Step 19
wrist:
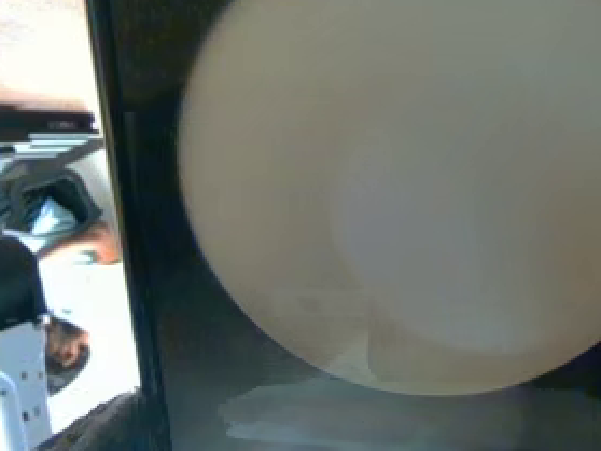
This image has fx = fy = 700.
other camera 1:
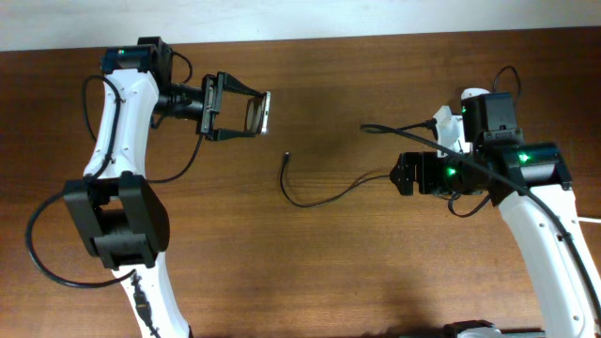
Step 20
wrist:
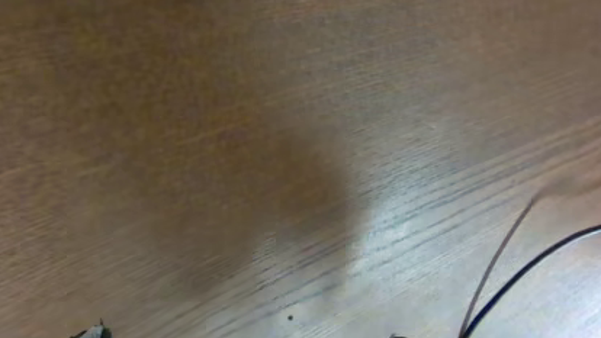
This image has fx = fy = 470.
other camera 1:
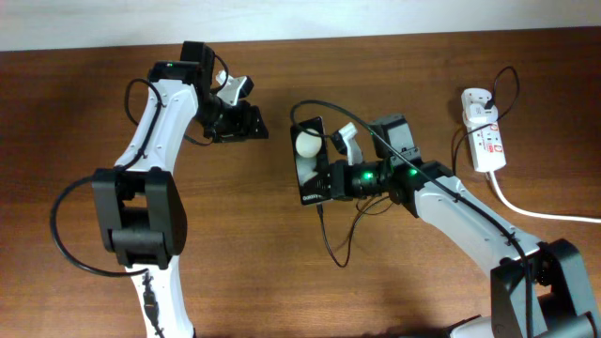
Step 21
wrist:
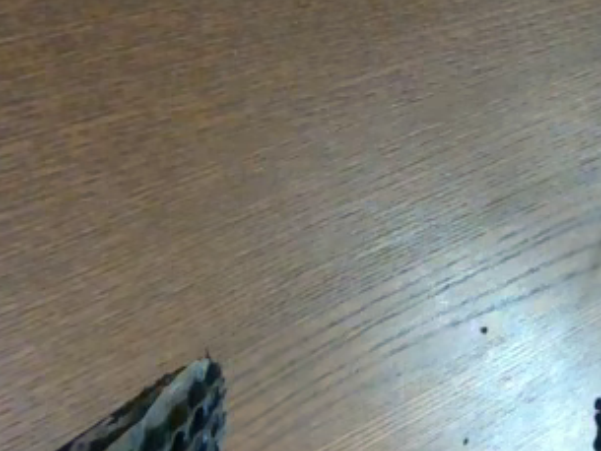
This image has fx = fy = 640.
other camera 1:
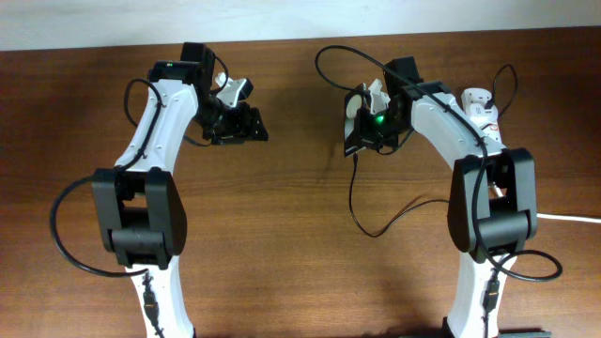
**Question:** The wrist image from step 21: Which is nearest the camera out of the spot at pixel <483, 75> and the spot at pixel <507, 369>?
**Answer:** The spot at pixel <483, 75> is closer.

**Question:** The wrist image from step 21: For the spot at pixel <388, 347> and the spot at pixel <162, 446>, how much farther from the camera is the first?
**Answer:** 0.136 metres, approximately.

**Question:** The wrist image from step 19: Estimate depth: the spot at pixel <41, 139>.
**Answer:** 0.676 metres from the camera.

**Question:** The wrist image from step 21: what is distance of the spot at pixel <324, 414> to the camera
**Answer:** Depth: 0.217 metres.

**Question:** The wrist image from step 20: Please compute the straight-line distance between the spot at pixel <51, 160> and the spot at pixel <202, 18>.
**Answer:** About 0.074 metres apart.

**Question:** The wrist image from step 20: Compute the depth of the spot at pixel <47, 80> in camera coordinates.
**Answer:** 0.146 metres.

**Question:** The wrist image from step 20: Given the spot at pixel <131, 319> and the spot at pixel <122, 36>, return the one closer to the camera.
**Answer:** The spot at pixel <122, 36> is closer.

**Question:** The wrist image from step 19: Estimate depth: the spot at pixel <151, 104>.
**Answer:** It's 0.079 metres away.

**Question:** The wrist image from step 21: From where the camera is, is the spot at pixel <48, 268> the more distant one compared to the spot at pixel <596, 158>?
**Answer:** Nope.

